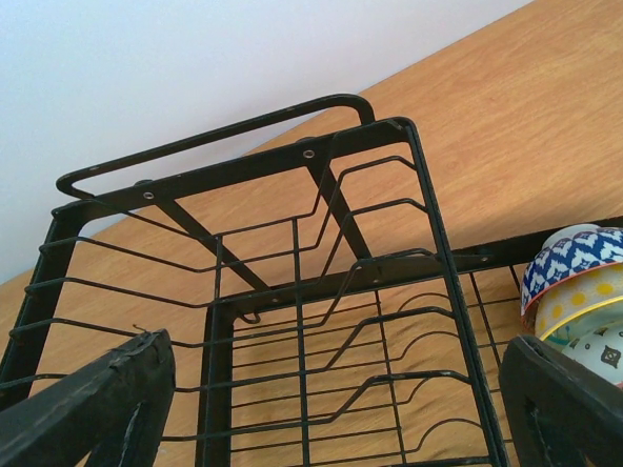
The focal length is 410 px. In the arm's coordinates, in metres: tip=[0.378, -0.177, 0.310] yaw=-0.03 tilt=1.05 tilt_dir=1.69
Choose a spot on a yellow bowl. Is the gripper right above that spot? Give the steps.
Yellow bowl: pixel (602, 287)
Going straight down, the gripper lands at: (423, 446)
Error right in the picture: about 0.128 m
Error up in the picture: about 0.080 m
Picture right, in the arm's axes = (cos(yaw), sin(yaw)) = (cos(-0.03), sin(-0.03)) = (1.000, -0.030)
Picture up, in the arm's axes = (-sin(yaw), cos(yaw)) = (0.030, 1.000)
Move = error right * picture right + error up * picture up = 0.128 * (1.000, -0.030) + 0.080 * (0.030, 1.000) = (0.130, 0.076) m
Goal = tip + move = (0.378, -0.177) + (0.130, 0.076) = (0.508, -0.101) m
Length of the move = sqrt(0.130^2 + 0.076^2) = 0.151 m
Lined up (within 0.02 m)? 0.151 >= 0.02, so no
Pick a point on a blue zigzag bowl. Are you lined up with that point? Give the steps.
Blue zigzag bowl: pixel (600, 246)
Going straight down, the gripper lands at: (423, 446)
Error right in the picture: about 0.134 m
Error up in the picture: about 0.107 m
Picture right, in the arm's axes = (cos(yaw), sin(yaw)) = (cos(-0.03), sin(-0.03)) = (1.000, -0.030)
Picture up, in the arm's axes = (-sin(yaw), cos(yaw)) = (0.030, 1.000)
Move = error right * picture right + error up * picture up = 0.134 * (1.000, -0.030) + 0.107 * (0.030, 1.000) = (0.137, 0.103) m
Goal = tip + move = (0.378, -0.177) + (0.137, 0.103) = (0.515, -0.074) m
Length of the move = sqrt(0.137^2 + 0.103^2) = 0.171 m
Lined up (within 0.02 m)? 0.171 >= 0.02, so no
